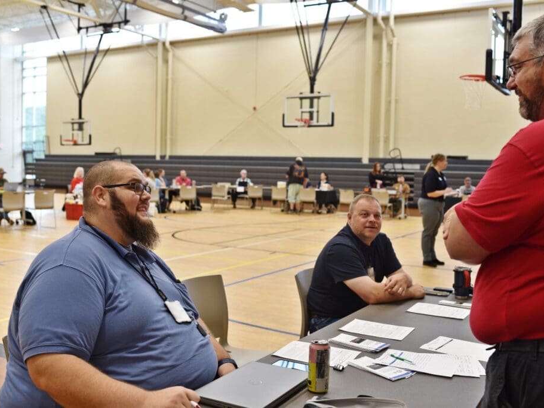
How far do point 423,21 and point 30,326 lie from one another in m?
18.7

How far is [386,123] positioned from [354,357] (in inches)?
687

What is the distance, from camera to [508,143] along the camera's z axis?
4.47 feet

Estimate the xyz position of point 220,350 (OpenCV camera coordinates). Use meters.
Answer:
(-0.23, 0.65, 2.41)

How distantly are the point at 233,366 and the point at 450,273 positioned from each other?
593 cm

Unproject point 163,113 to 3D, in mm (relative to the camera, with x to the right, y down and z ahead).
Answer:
(-4620, -3858, 23159)

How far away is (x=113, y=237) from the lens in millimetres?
2151

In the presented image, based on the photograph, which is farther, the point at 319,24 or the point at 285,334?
the point at 319,24

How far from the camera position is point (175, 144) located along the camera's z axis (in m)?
23.3

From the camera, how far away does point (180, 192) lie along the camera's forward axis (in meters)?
16.3

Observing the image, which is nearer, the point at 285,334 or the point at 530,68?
the point at 530,68

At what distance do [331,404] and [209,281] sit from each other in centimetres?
172

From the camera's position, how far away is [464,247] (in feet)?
4.61

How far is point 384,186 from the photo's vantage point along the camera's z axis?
1592 cm

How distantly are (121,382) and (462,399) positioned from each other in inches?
42.6

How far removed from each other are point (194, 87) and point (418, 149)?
9.61 metres

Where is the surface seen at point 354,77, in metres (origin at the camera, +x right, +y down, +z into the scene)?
(2.91, -4.45, 19.26)

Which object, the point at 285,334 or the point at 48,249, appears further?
the point at 285,334

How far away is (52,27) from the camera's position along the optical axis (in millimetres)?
23084

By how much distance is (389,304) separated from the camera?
311cm

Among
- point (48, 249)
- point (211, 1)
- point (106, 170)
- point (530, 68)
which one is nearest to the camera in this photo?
point (530, 68)

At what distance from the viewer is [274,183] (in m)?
20.0

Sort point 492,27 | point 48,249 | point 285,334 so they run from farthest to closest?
point 492,27
point 285,334
point 48,249
